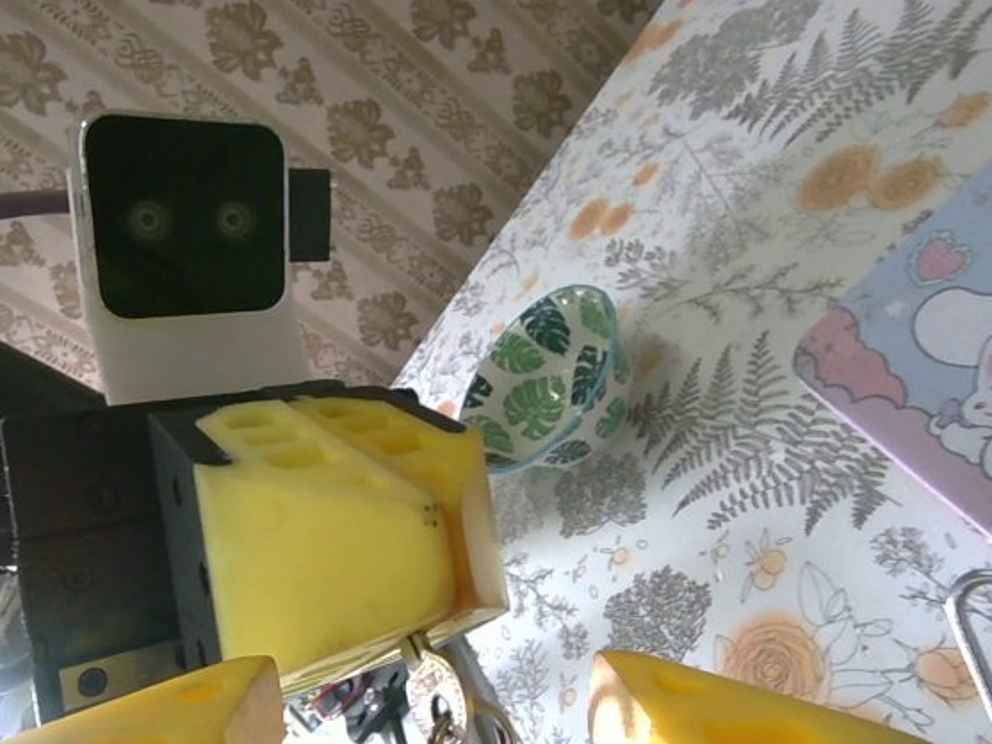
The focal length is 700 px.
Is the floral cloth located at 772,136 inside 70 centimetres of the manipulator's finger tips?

Yes

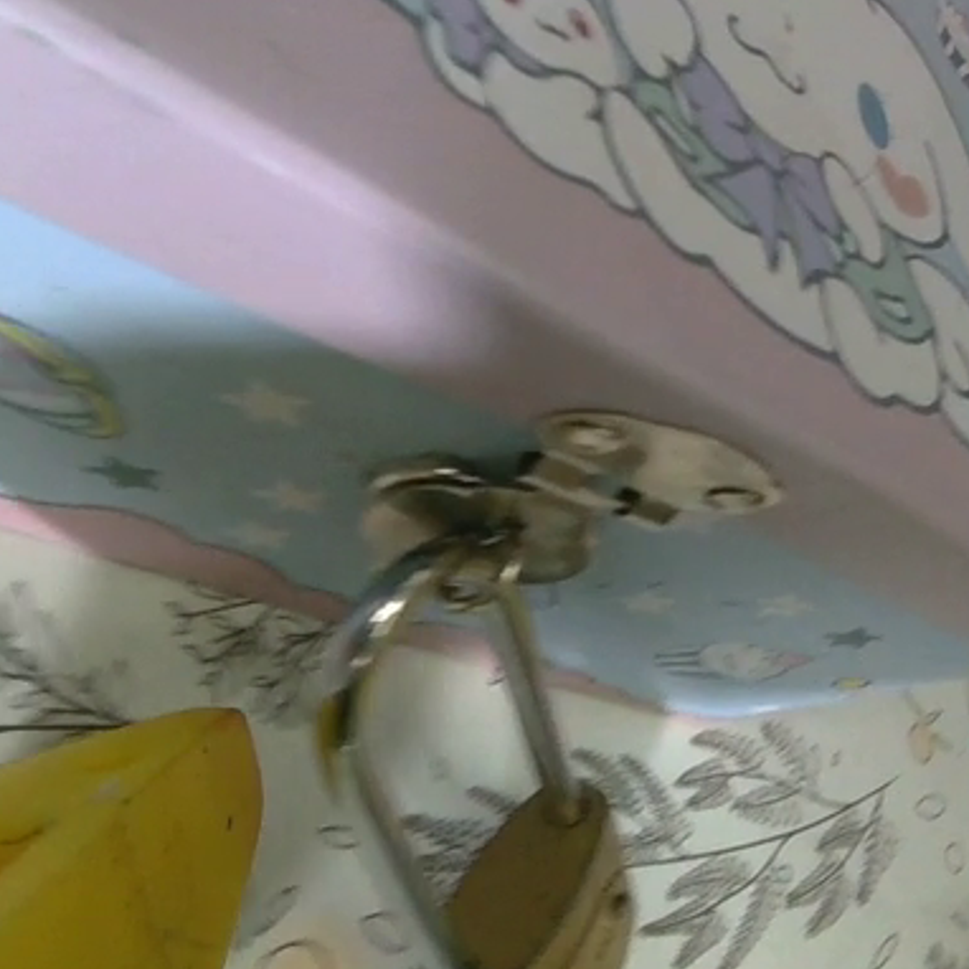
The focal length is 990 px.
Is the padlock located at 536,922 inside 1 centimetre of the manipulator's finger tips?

No

